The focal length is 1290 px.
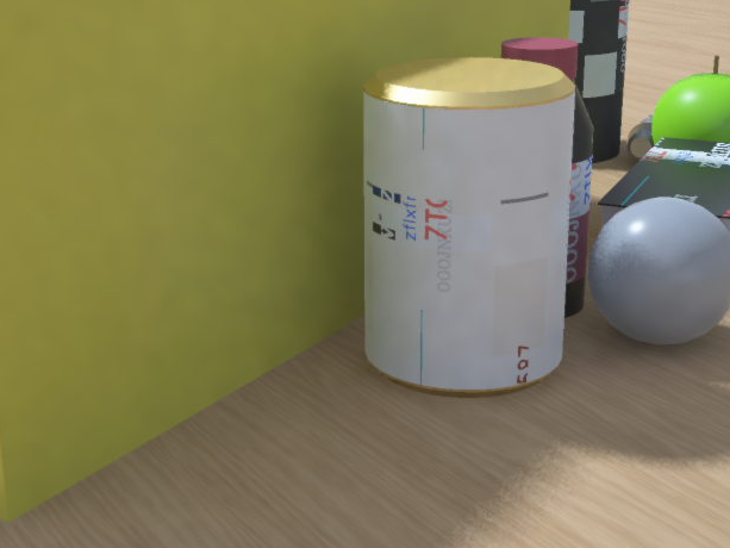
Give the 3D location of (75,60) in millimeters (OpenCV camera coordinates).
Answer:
(-84, -62, 372)

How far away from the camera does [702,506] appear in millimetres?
391

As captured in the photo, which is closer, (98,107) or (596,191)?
(98,107)

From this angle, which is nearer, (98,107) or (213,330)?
(98,107)

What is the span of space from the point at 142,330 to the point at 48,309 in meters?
0.04

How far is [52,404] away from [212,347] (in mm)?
78

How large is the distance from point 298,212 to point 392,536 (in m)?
0.15

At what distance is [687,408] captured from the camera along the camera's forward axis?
45.5 cm

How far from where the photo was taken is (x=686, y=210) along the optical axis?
19.25 inches

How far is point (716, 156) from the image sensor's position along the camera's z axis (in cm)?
67.0

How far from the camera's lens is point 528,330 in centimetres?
45.7

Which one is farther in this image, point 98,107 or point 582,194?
point 582,194

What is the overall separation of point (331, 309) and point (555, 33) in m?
0.22

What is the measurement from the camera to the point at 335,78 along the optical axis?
49.1 centimetres

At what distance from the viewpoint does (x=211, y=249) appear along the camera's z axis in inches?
17.44

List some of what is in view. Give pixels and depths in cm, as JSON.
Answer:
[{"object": "ball", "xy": [663, 271], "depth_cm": 47.8}, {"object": "can", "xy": [466, 223], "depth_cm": 43.8}]

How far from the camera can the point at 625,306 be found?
1.600 feet

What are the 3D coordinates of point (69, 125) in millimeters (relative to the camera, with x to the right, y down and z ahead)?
(-86, -43, 374)
